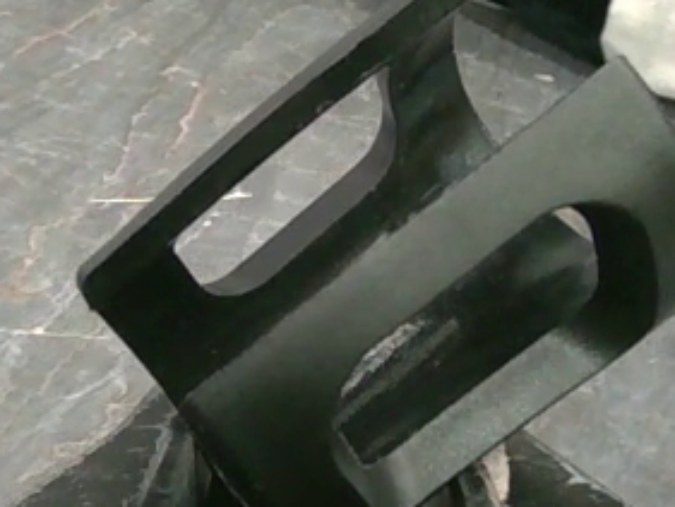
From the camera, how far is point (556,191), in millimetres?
89

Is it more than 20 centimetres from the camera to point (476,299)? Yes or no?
no

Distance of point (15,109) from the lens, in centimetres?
47.8

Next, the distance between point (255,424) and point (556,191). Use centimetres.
3.3

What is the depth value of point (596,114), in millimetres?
88

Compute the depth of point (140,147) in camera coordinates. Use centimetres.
47.2

